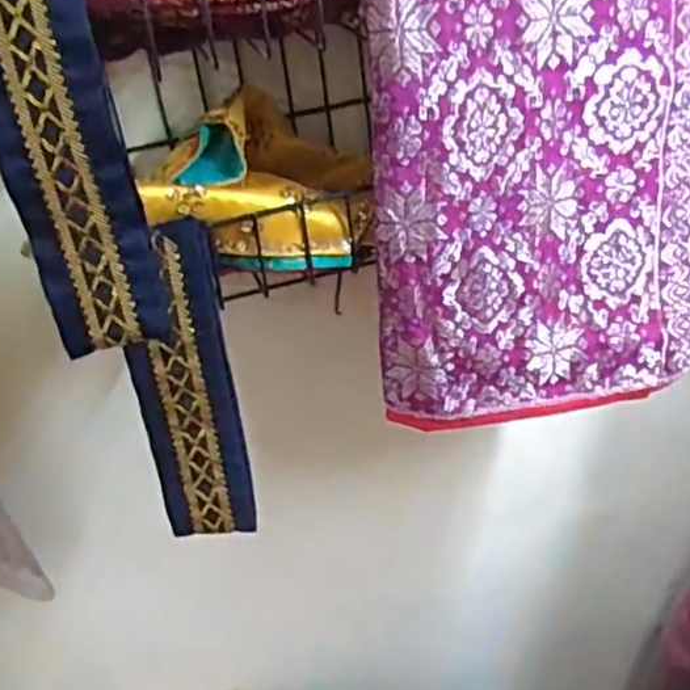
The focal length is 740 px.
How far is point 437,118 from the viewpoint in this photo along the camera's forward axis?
1.212 ft

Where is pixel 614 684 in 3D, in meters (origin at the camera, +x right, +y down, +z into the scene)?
(0.323, 0.404, 0.933)

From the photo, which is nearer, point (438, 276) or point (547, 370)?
point (438, 276)

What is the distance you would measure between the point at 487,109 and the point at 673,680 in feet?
2.406

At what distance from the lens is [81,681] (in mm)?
644

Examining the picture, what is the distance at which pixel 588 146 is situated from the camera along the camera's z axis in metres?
0.407

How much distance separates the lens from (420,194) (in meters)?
0.385

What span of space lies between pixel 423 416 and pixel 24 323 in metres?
0.268

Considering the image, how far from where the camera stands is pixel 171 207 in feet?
1.223

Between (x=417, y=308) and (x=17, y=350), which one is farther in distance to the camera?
(x=17, y=350)

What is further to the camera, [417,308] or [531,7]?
[417,308]

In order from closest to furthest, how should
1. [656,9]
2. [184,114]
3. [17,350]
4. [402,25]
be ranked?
[402,25]
[656,9]
[184,114]
[17,350]

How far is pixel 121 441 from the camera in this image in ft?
1.875

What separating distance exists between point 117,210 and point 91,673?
1.545ft

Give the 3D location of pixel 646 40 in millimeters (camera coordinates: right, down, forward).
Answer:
(161, -163, 384)

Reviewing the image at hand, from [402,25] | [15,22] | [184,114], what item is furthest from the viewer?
[184,114]

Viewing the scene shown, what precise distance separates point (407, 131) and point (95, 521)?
0.396m

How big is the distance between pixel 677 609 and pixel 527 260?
578 mm

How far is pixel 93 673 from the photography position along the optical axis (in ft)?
2.118

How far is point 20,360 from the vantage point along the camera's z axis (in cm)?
49.7

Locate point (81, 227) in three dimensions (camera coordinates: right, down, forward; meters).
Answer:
(-0.118, -0.053, 0.328)

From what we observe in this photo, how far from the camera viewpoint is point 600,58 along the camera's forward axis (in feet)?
1.253

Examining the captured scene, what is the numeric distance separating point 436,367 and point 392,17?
0.202m
